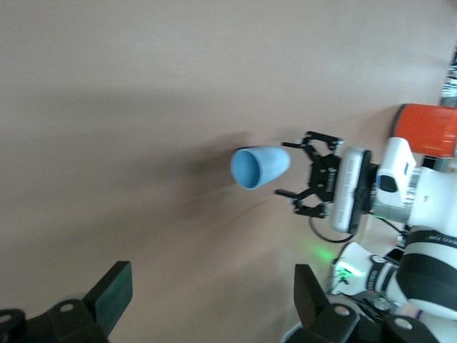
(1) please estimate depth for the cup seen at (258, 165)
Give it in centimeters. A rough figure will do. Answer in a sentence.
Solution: From the lens, the cup seen at (258, 165) is about 53 centimeters away.
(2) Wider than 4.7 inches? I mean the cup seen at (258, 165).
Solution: no
